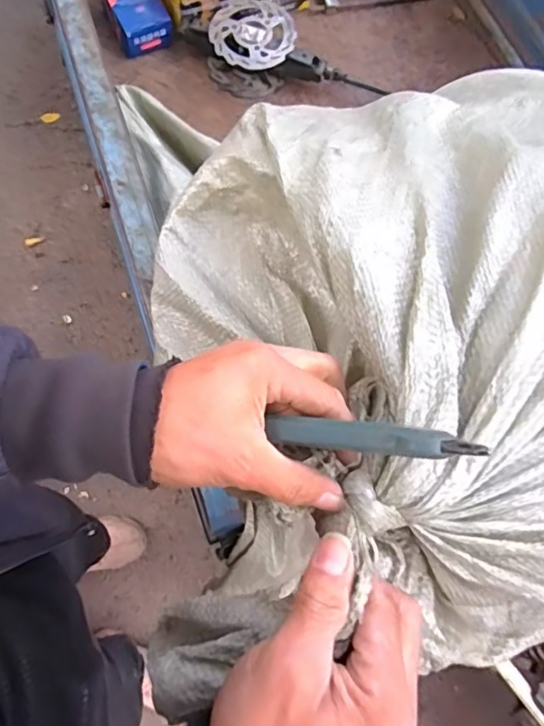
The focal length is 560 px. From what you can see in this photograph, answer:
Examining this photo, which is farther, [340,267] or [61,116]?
[61,116]

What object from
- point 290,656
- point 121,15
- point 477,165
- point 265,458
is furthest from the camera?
point 121,15

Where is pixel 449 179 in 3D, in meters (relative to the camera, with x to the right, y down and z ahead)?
(0.138, -0.145, 0.448)

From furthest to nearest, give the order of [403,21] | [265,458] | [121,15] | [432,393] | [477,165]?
[403,21] > [121,15] > [477,165] > [432,393] > [265,458]

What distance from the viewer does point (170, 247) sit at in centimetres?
43.3

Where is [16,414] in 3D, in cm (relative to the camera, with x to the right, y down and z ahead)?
(-13.1, 2.6, 27.4)

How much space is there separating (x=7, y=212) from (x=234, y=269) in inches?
55.95

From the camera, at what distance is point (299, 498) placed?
296 millimetres

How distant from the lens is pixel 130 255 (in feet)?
1.844

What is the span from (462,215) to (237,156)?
0.174 meters

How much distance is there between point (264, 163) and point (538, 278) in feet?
0.648

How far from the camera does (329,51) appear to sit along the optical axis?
48.12 inches

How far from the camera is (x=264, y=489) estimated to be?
28.8 cm

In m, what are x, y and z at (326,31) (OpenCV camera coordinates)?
(0.116, -0.738, 1.228)

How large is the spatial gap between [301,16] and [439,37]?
12.44 inches

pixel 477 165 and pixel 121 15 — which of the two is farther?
pixel 121 15

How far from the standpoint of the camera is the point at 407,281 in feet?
1.090

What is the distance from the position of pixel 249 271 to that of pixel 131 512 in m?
1.073

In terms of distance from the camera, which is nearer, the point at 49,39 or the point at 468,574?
the point at 468,574

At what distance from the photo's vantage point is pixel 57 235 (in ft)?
5.124

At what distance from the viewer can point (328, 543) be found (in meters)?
0.287

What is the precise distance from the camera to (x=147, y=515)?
4.466ft

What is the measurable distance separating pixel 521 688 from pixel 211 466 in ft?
3.397
